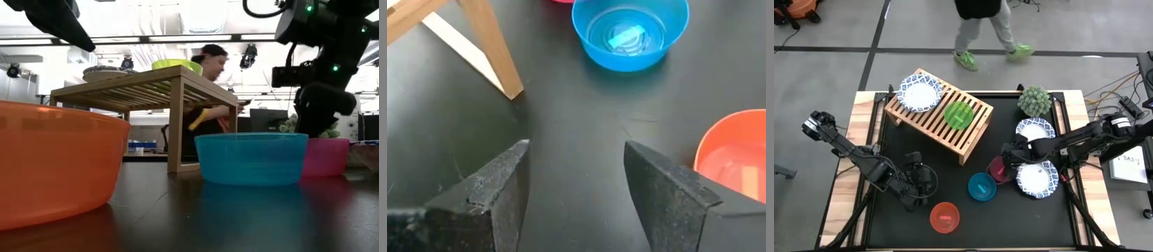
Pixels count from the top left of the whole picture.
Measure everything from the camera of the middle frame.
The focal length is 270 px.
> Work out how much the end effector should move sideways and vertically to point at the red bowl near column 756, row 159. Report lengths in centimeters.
Right by 16.9 cm and down by 7.2 cm.
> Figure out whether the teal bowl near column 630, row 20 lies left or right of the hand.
Right.
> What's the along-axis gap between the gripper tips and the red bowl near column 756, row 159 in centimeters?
11.0 cm.
